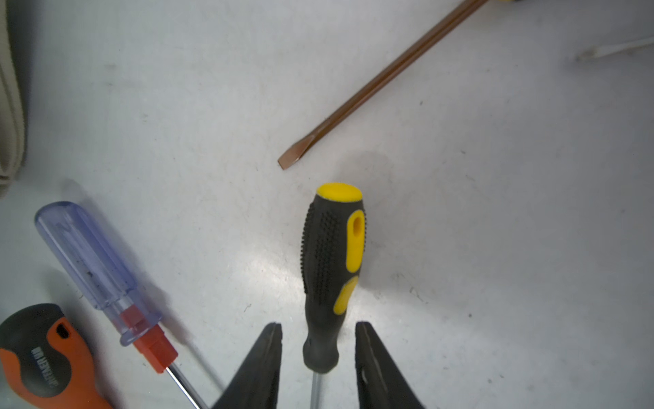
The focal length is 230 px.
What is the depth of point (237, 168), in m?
0.113
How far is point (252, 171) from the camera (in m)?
0.112
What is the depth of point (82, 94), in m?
0.120
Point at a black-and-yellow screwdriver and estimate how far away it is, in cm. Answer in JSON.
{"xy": [335, 223], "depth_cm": 8.2}
